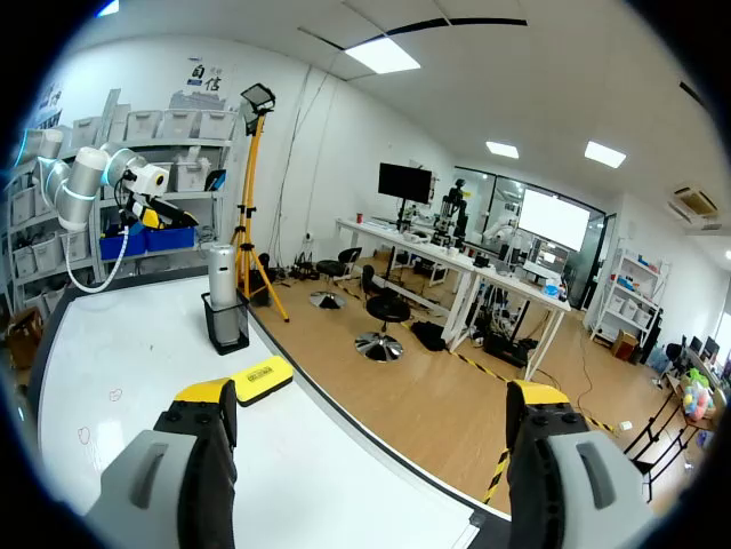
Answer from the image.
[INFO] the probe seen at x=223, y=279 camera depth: 34 centimeters
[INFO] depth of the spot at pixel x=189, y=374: 30 centimeters
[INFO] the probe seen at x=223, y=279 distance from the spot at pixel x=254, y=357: 16 centimeters
